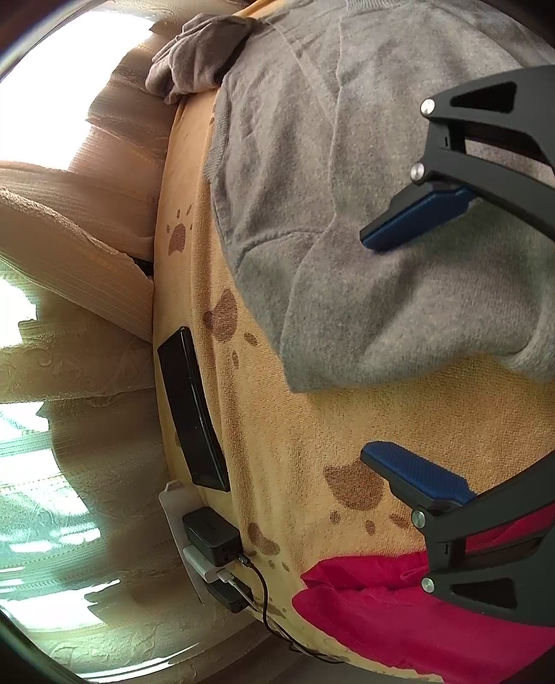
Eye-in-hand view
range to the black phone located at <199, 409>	229 mm
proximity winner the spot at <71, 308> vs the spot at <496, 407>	The spot at <496, 407>
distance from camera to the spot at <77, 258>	176 mm
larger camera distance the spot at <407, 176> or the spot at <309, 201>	The spot at <309, 201>
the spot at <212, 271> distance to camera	210 mm
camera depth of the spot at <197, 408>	230 mm
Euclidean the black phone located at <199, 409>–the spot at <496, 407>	229 mm
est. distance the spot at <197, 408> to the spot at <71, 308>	183 mm
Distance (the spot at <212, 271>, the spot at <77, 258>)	140 mm
